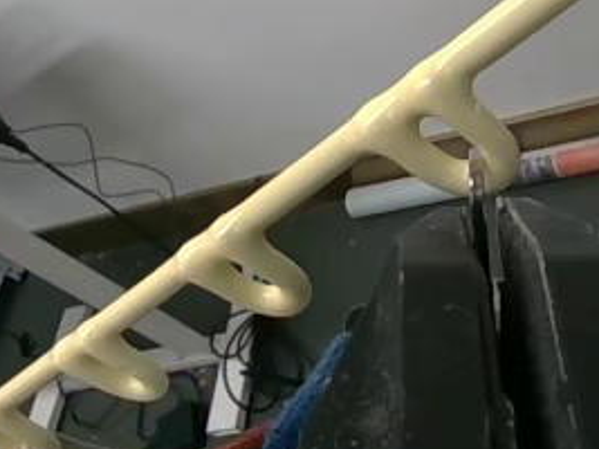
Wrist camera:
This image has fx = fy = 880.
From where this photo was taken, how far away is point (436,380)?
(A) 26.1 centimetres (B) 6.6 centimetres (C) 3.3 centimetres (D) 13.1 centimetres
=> B
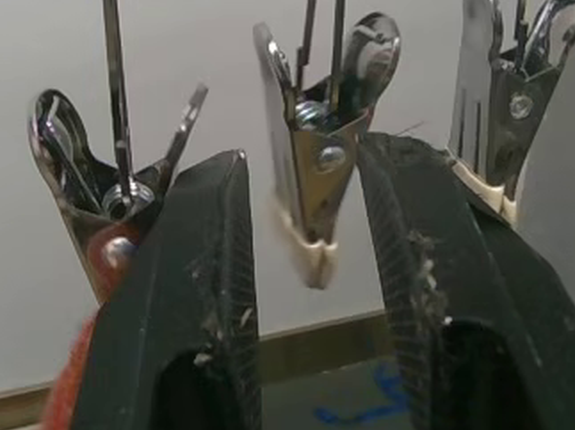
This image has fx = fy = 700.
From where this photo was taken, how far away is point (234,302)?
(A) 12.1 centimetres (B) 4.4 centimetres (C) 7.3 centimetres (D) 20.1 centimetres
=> C
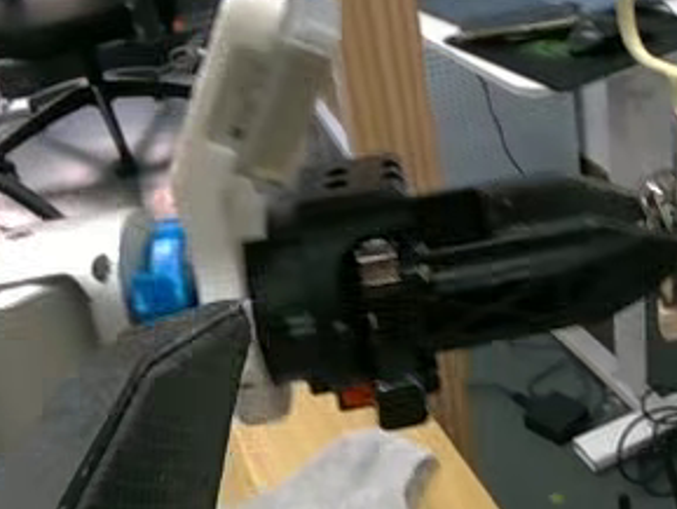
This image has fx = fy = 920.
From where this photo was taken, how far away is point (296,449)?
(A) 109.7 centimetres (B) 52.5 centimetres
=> B
